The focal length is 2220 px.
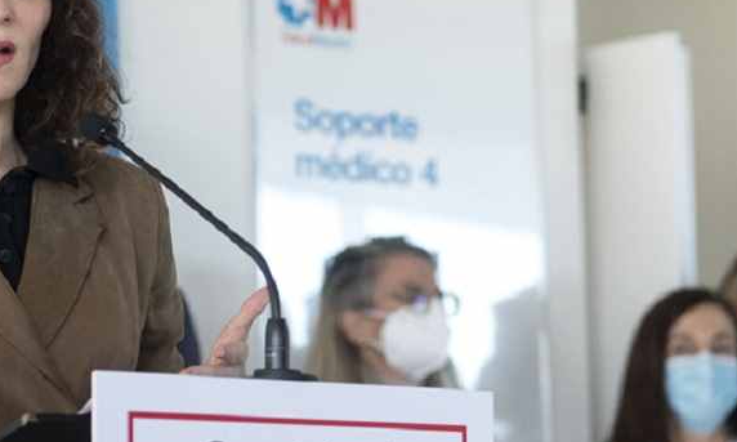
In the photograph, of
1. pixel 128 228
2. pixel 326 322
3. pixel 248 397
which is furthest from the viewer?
pixel 326 322

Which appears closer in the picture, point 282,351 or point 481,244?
point 282,351

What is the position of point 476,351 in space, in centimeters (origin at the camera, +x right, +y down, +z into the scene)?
(28, 34, 584)

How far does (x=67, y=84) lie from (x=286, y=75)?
340 cm

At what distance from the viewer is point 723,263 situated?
8531 millimetres

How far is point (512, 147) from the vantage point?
598 centimetres

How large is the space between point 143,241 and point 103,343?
5.9 inches

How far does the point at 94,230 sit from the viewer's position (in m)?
2.09

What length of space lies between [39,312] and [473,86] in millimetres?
3993

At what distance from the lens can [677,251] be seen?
6094 millimetres

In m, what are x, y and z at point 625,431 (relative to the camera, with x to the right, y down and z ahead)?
(0.65, 0.53, 5.56)

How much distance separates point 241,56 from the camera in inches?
217

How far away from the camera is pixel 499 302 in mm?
5900

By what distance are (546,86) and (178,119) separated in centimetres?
121

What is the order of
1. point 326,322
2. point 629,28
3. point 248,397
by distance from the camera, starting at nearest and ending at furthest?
point 248,397, point 326,322, point 629,28

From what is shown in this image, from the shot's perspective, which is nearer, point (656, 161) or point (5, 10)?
point (5, 10)

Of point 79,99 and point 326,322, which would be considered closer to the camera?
point 79,99

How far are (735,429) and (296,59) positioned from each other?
1.45 m

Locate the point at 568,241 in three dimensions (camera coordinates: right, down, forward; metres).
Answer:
(0.55, 0.06, 6.10)

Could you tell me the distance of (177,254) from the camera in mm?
5343

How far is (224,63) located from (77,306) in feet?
11.4

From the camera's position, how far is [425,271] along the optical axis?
215 inches

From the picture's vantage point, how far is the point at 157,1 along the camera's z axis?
17.6 ft
